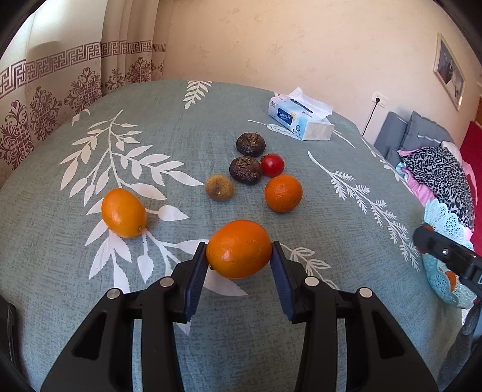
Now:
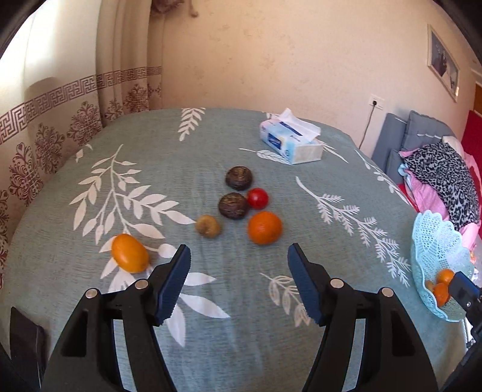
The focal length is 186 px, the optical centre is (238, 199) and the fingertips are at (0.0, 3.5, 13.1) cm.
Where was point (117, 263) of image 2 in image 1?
[107, 226]
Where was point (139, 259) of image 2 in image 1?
[135, 221]
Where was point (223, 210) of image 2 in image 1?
[236, 173]
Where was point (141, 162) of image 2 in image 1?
[143, 124]
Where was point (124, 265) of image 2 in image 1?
[115, 228]
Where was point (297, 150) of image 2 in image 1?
[309, 126]
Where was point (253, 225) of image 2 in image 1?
[272, 189]
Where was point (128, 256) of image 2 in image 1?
[121, 216]
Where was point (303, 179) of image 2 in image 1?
[315, 155]
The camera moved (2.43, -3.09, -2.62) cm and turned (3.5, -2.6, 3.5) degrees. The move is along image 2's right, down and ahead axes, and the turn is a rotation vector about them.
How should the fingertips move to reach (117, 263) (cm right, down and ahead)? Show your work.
Same point in image 1: (107, 226)
Lens distortion: too large to triangulate
Estimated depth ≈ 15.0 cm
Right of the camera ≈ -12.3 cm
Down from the camera ≈ 6.5 cm
From the fingertips = (right, down, depth) - fingertips = (-12.3, 6.5, 15.0) - (0.0, 3.5, 13.1) = (-12.3, 3.0, 1.9) cm
Between the fingers? no
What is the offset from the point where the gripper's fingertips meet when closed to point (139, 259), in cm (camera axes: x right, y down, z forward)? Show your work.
Same point in image 1: (135, 221)
Lens distortion: too large to triangulate
Estimated depth ≈ 15.5 cm
Right of the camera ≈ -9.6 cm
Down from the camera ≈ 5.9 cm
From the fingertips = (right, down, depth) - fingertips = (-9.6, 5.9, 15.5) - (0.0, 3.5, 13.1) = (-9.6, 2.4, 2.4) cm
Between the fingers? no
